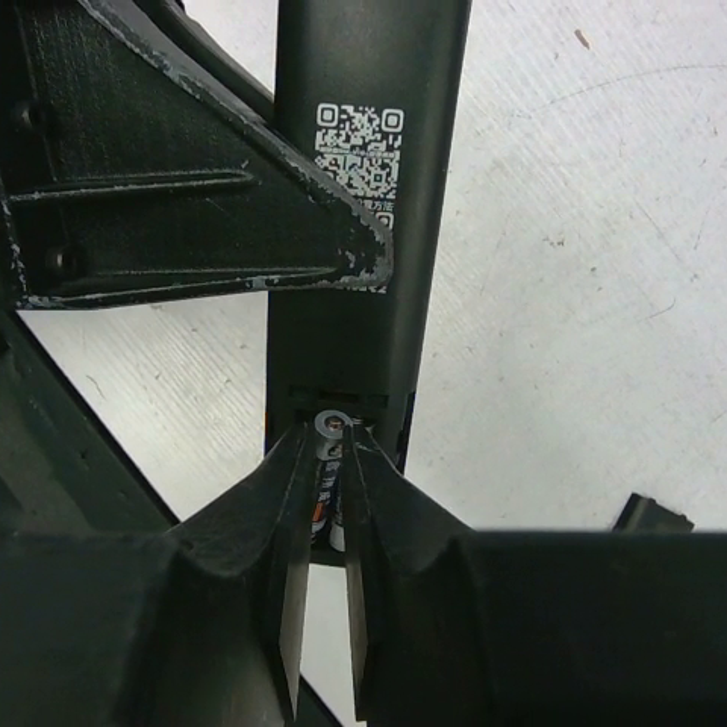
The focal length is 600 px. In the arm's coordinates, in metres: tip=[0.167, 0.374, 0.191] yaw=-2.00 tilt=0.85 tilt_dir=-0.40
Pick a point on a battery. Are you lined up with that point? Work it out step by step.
Battery: at (330, 429)
Where the gripper would land if lowered vertically: (327, 432)
Error right in the image ≈ 0.002 m
Error up in the image ≈ 0.001 m
Image right, in the arm's axes = (cos(yaw), sin(yaw)) = (cos(-2.00), sin(-2.00)) = (-0.416, -0.909)
Image up, in the arm's axes = (-sin(yaw), cos(yaw)) = (0.909, -0.416)
Move = error right × image right + error up × image up = 0.002 × (-0.416, -0.909) + 0.001 × (0.909, -0.416) = (0.000, -0.002) m
Goal = tip + move = (0.167, 0.374) + (0.000, -0.002) = (0.167, 0.372) m
Distance to move = √(0.000² + (-0.002)²) = 0.002 m
Lined up (within 0.02 m)? 0.002 < 0.02, so yes
